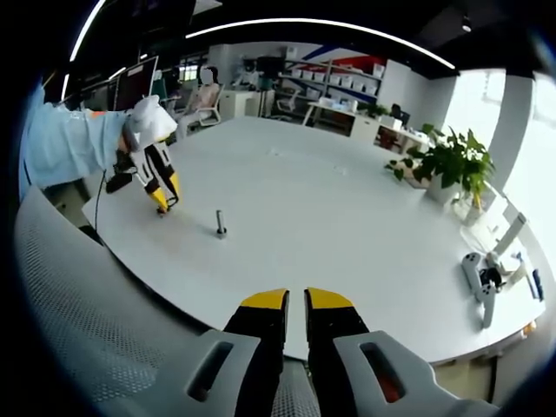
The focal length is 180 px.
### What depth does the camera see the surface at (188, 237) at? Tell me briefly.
It's 0.31 meters away.

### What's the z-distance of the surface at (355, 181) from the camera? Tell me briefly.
Estimated at 0.60 meters.

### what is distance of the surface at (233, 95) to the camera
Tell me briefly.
2.98 meters, roughly.

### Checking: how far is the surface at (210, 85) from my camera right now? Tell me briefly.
Approximately 1.88 meters.

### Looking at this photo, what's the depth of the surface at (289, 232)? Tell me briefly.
Somewhere near 0.37 meters.

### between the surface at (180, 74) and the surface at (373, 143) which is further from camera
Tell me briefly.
It's the surface at (180, 74).

